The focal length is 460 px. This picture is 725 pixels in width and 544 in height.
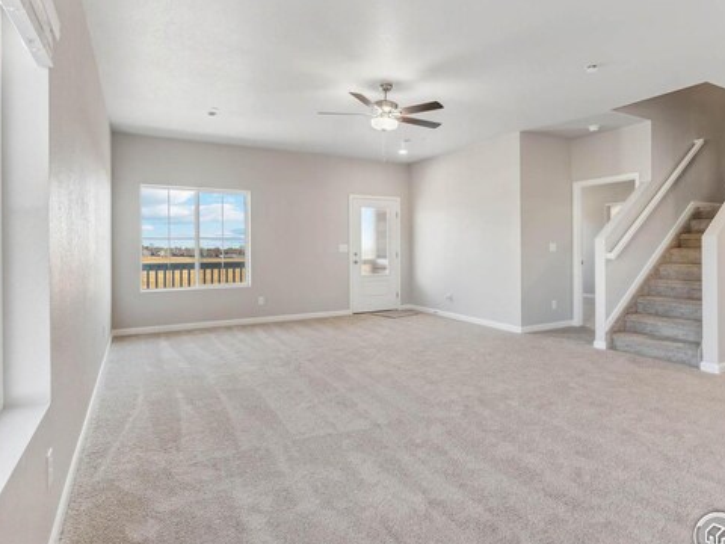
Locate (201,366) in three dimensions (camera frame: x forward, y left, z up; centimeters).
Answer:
(467, 156, -92)

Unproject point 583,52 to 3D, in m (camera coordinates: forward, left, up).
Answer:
(3.57, -1.78, 1.77)

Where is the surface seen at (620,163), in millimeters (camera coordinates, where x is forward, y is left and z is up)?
(5875, -3424, 1435)

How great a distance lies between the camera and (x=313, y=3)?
2955mm

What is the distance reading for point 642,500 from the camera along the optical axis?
201cm

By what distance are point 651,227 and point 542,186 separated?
1503 mm

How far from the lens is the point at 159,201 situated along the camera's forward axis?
6.63 m

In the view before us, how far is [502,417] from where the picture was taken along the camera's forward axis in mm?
3078

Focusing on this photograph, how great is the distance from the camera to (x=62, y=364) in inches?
85.7

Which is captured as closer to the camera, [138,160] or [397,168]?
[138,160]

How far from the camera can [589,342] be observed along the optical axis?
5393mm

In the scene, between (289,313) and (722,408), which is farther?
(289,313)

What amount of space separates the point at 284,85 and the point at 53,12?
2812 mm

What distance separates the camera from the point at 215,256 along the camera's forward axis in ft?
23.0

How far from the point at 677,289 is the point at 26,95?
5.91 m

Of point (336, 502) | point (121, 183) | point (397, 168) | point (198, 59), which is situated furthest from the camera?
point (397, 168)

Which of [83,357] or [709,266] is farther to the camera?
[709,266]

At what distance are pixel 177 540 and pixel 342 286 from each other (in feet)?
19.9

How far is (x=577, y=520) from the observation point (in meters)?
1.88

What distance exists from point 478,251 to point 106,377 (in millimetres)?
4986

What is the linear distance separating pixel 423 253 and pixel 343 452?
583 centimetres

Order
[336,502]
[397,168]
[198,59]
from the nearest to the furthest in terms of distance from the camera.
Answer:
[336,502]
[198,59]
[397,168]

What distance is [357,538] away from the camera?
6.05ft
